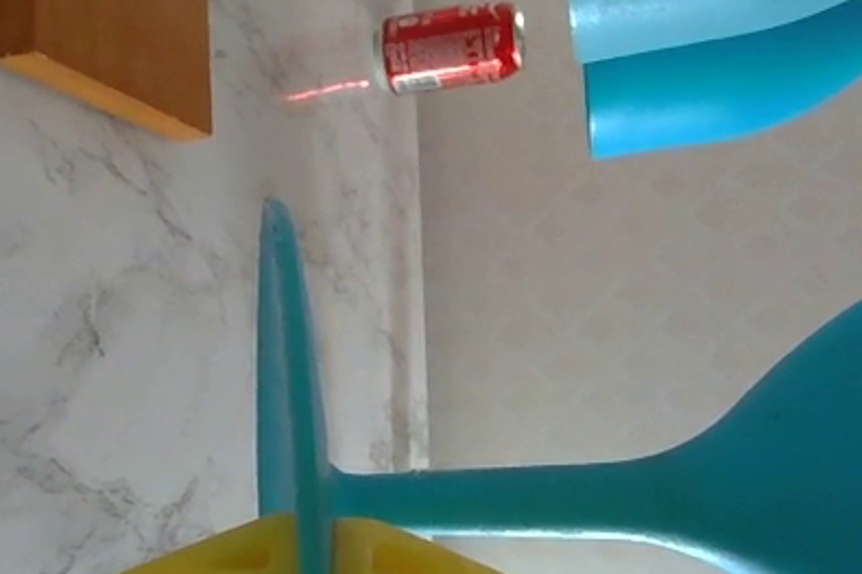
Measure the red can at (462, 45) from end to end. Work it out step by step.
Actual size ≈ 11.7 cm
Endpoints: (378, 58), (523, 37)
Apparent size = √((523 − 378)² + (58 − 37)²) = 147 px
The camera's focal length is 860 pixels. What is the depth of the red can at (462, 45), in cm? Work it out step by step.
Distance from the camera = focal length × actual size / apparent size = 860 × 11.7 / 147 = 68.4 cm
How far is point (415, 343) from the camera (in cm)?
77.5
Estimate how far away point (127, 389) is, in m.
0.340
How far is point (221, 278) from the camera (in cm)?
42.3
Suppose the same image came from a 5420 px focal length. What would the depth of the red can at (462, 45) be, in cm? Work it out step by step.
Distance from the camera = focal length × actual size / apparent size = 5420 × 11.7 / 147 = 431.4 cm
